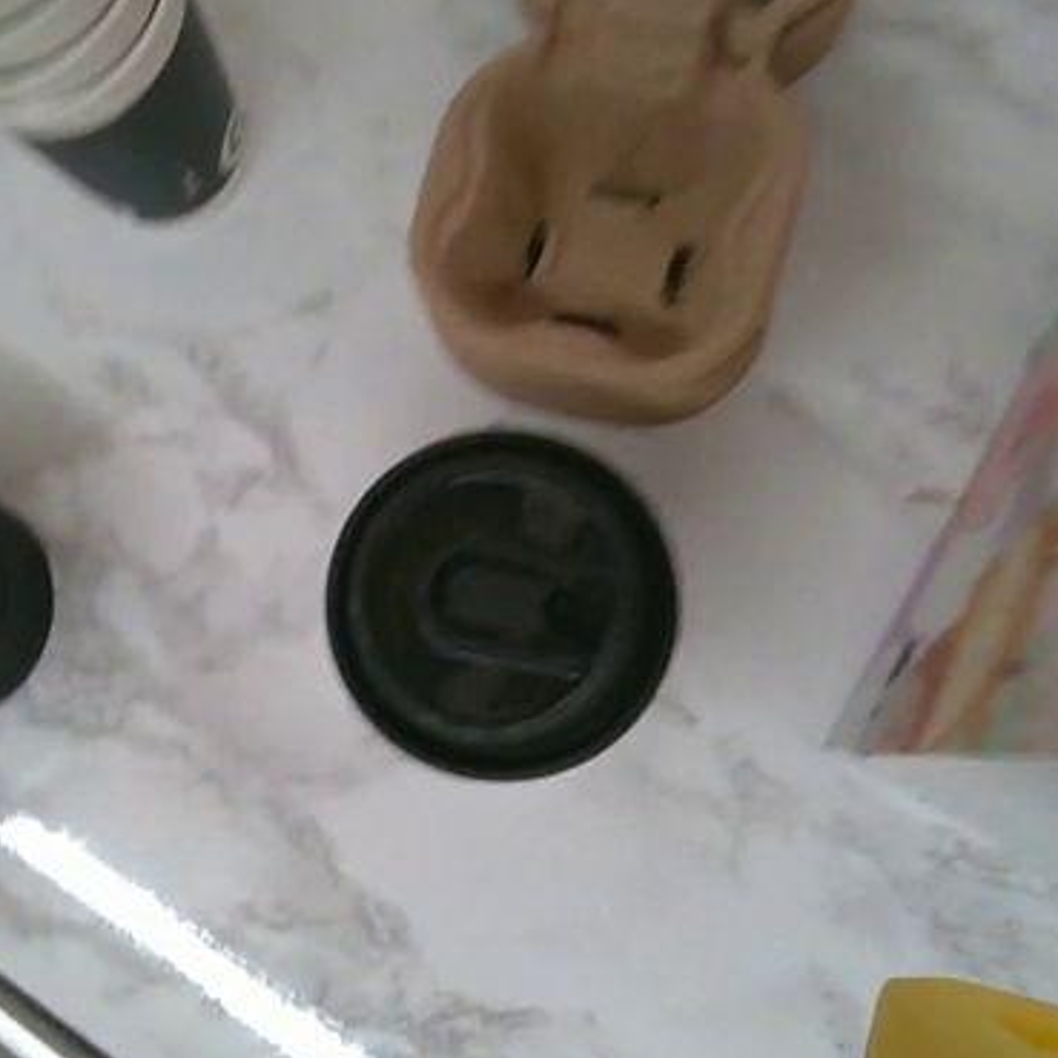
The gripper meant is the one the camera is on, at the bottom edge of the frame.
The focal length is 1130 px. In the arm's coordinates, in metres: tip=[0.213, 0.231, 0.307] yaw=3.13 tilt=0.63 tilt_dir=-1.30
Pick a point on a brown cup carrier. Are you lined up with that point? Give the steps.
Brown cup carrier: at (617, 167)
Going straight down, the gripper lands at: (567, 849)
Offset right in the picture ≈ 0.024 m
Offset up in the picture ≈ 0.215 m
Picture right, in the arm's axes = (cos(yaw), sin(yaw)) = (cos(3.13), sin(3.13)) = (-1.000, 0.012)
Picture up, in the arm's axes = (-sin(yaw), cos(yaw)) = (-0.012, -1.000)
Move = offset right × picture right + offset up × picture up = 0.024 × (-1.000, 0.012) + 0.215 × (-0.012, -1.000) = (-0.027, -0.215) m
New position = tip + move = (0.213, 0.231) + (-0.027, -0.215) = (0.186, 0.016) m
Distance to move = √((-0.027)² + (-0.215)²) = 0.217 m
Lined up (within 0.02 m)? 0.217 ≥ 0.02, so no
